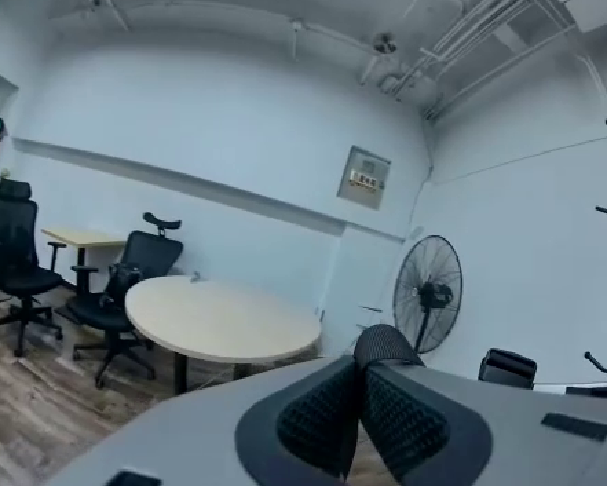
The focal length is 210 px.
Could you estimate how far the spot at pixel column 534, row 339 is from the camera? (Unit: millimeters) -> Approx. 611 millimeters.
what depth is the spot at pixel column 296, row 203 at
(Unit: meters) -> Approx. 2.088 meters.
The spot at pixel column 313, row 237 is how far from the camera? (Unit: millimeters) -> Approx. 2162 millimeters.
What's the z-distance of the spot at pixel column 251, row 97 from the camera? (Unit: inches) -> Approx. 79.1 inches.
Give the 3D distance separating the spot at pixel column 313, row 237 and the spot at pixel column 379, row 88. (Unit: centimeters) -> Approx. 199.0 centimeters.
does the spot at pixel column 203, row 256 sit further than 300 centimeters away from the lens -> No.
